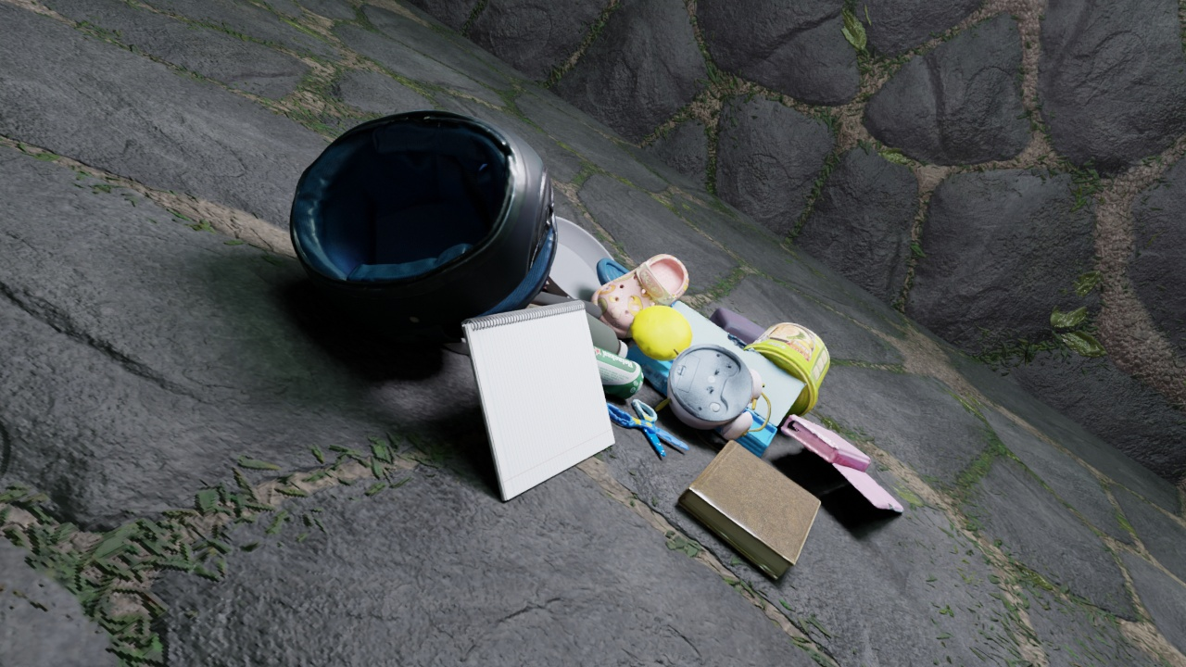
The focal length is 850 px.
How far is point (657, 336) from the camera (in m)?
1.232
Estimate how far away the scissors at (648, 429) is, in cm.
111.6
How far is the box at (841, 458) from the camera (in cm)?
127.4
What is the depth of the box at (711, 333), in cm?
128.8
